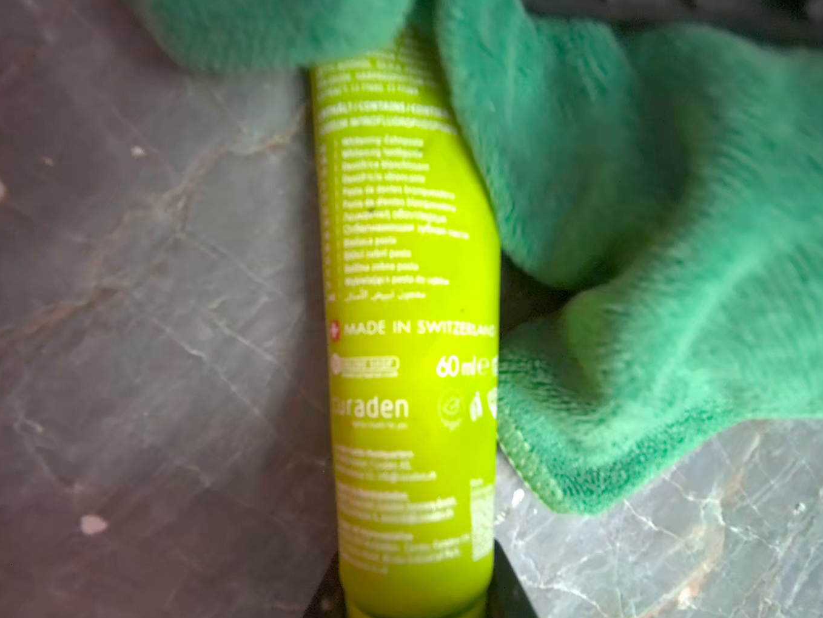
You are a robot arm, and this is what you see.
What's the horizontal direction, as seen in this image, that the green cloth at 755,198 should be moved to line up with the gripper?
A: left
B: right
A
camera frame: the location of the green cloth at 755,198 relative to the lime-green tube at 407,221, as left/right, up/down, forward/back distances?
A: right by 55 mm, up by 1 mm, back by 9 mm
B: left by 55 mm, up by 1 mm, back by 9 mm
A
